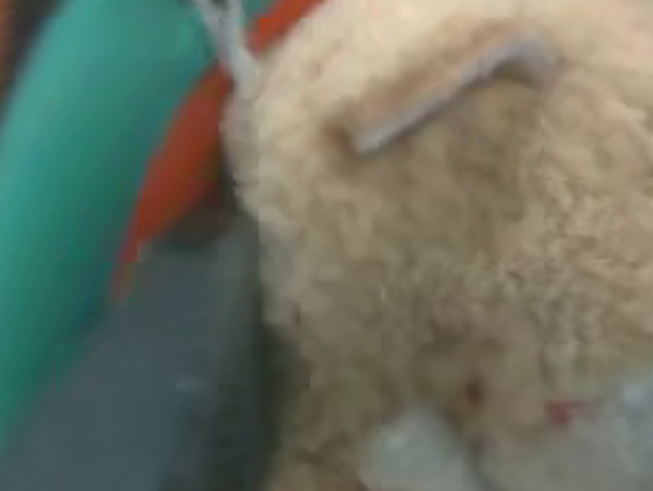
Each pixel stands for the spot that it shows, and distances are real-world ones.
Question: Length of the straight line joining pixel 484,90 and pixel 166,69? Roughly is fine.
Answer: 1 inch.

Question: what depth is pixel 484,90 at
Roughly is fine.
Answer: 3 inches.

Question: Straight-line distance, pixel 262,232 to pixel 301,479? Roughly is fine.
Answer: 1 inch.

Question: Tell me the distance from the viewpoint to pixel 301,479. Roughly is fine.
Answer: 4 inches.

Question: Can you tell how far pixel 262,232 is from the camera? Roughly is fine.
Answer: 3 inches.

Question: Judge whether pixel 435,443 lies more than 5 inches away from the camera. Answer yes or no.
Answer: No.

Question: Length of the straight line joining pixel 542,214 and pixel 435,443? Roughly is fine.
Answer: 1 inch.

Question: Give me the range from the camera to pixel 166,69. Roughly is fine.
Answer: 3 inches.

